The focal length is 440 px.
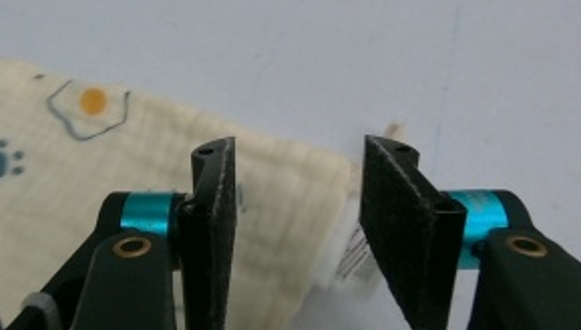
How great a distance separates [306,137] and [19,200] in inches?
3.95

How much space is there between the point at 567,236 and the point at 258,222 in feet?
0.349

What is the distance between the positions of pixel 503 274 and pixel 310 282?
7.7cm

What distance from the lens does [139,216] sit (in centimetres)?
7.5

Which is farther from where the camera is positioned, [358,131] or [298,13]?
[298,13]

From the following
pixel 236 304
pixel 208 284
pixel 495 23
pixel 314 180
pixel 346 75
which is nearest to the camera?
pixel 208 284

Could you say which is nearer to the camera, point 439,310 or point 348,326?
point 439,310

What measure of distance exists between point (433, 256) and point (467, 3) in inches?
7.42

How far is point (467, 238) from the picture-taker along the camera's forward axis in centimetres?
7.6

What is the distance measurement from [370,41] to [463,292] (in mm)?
116

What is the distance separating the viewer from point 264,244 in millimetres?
139

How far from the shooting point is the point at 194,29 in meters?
0.187

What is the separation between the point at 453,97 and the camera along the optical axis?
7.31 inches

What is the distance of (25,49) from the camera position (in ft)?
0.551

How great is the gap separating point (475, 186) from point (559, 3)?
0.444ft

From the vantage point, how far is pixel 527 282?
6.3 cm

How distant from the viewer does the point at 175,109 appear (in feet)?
0.532

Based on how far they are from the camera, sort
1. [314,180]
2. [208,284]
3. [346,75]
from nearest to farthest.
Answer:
1. [208,284]
2. [314,180]
3. [346,75]

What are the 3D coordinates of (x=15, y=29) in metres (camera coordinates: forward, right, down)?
(0.173, -0.116, -0.057)

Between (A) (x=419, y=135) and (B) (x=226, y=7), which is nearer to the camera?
(A) (x=419, y=135)

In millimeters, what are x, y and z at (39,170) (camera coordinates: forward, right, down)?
(141, -85, 2)

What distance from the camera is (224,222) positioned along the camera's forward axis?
3.21 inches

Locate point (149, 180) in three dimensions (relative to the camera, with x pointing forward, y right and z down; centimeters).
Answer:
(14.5, -4.8, 0.5)
